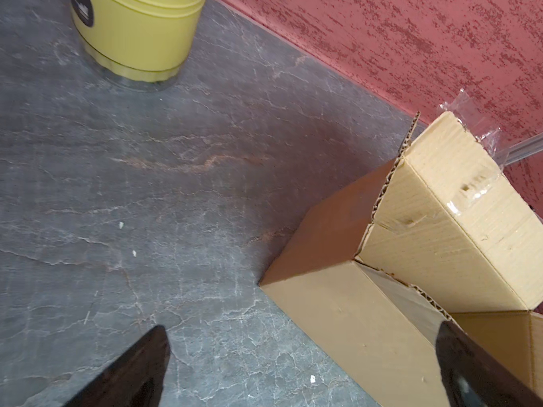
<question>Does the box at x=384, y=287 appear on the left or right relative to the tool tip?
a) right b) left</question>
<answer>a</answer>
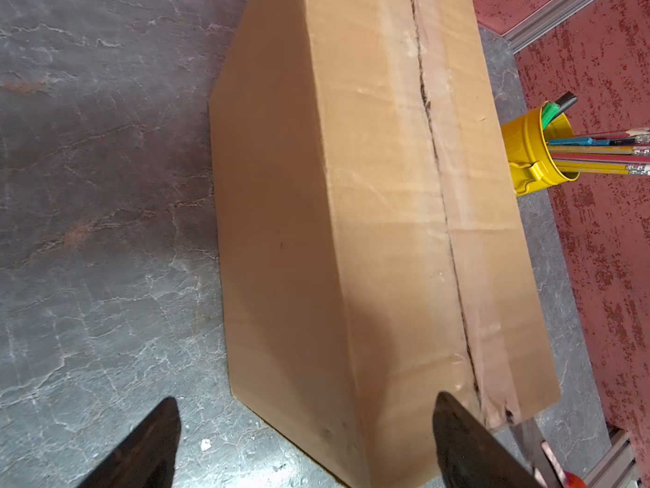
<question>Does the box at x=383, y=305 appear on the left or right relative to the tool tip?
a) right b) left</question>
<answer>a</answer>
